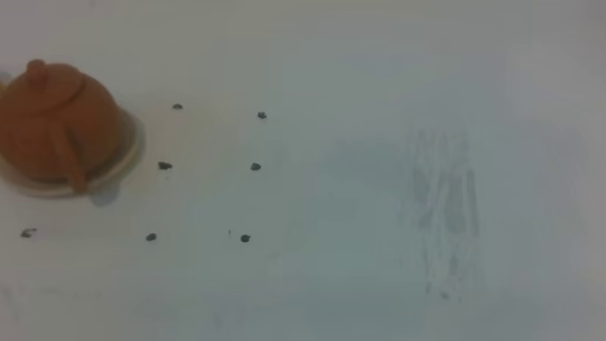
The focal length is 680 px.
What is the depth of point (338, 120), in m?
0.545
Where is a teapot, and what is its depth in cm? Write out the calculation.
Position in the image: (55, 121)
Opposite edges: (20, 172), (94, 79)
Apparent size = sqrt((94 - 20)**2 + (172 - 79)**2) = 119 px
Actual size ~ 8.4 cm
Depth = focal length * actual size / apparent size = 680 * 8.4 / 119 = 48.0 cm
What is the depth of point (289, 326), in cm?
42.8
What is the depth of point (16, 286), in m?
0.454
